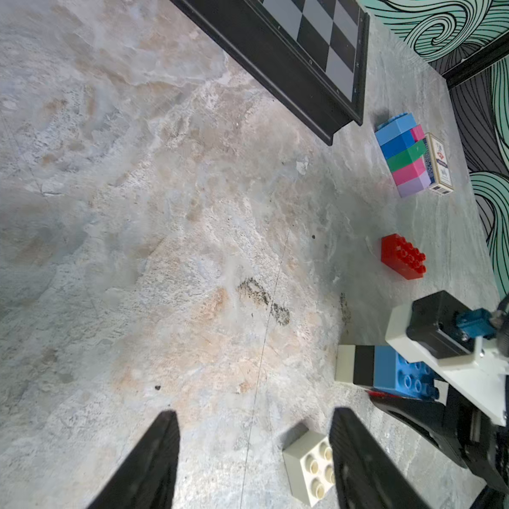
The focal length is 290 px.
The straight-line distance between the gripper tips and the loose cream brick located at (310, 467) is 14.0 centimeters.
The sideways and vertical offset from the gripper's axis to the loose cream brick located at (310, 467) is 4.0 centimeters to the right and 12.3 centimeters down.
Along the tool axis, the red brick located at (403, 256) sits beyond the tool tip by 24.6 centimeters.
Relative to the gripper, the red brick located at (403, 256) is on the right.
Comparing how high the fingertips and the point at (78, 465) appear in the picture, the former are higher.
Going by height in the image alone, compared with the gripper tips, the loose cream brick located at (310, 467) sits lower.
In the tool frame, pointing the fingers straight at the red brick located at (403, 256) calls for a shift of 18.1 centimeters to the right and 6.5 centimeters down.
